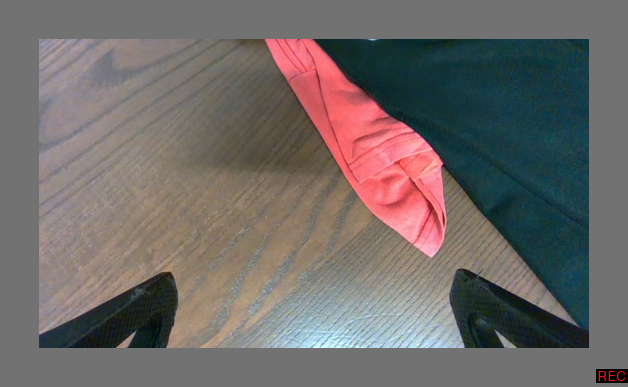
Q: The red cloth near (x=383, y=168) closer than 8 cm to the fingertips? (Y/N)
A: N.
